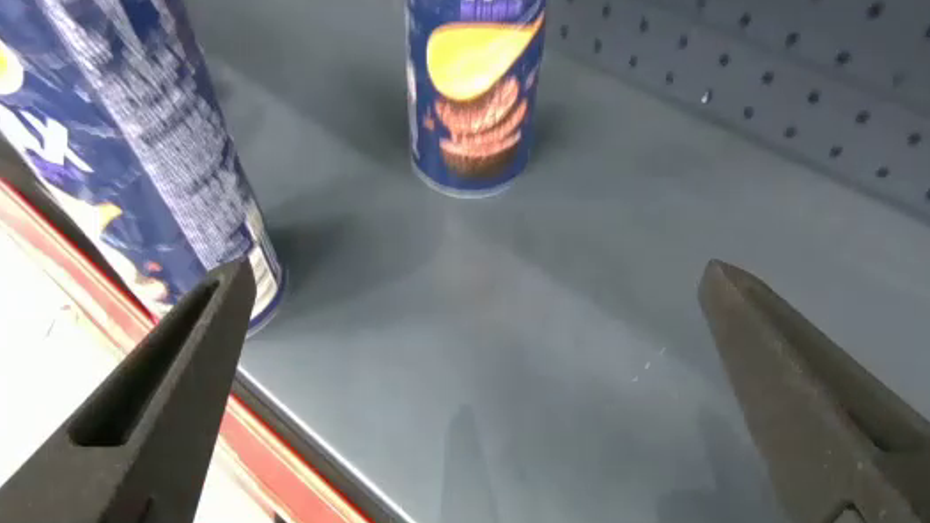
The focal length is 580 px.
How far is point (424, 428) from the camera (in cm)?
23.1
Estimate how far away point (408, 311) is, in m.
0.26
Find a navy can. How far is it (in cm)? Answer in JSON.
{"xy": [71, 55], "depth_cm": 13.0}
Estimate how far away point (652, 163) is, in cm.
31.3
